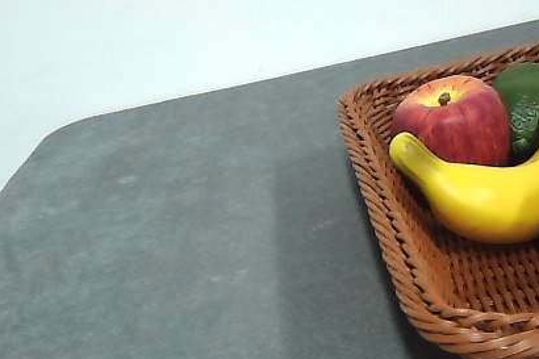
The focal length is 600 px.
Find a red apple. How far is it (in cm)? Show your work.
Position in the image: (456, 113)
Edge pixels: (394, 113), (508, 122)
Span in pixels = √((508 − 394)² + (122 − 113)²) = 114 px
Physical span ≈ 6.5 cm
Distance = focal length × physical span / span in pixels = 600 × 6.5 / 114 = 34.2 cm
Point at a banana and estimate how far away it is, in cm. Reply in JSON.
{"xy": [489, 204], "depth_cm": 29.5}
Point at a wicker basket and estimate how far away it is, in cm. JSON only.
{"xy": [515, 350], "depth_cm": 20.5}
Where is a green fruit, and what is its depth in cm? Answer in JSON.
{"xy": [530, 87], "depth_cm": 37.4}
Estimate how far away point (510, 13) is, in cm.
69.2
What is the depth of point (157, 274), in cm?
39.6
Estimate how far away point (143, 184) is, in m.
0.522
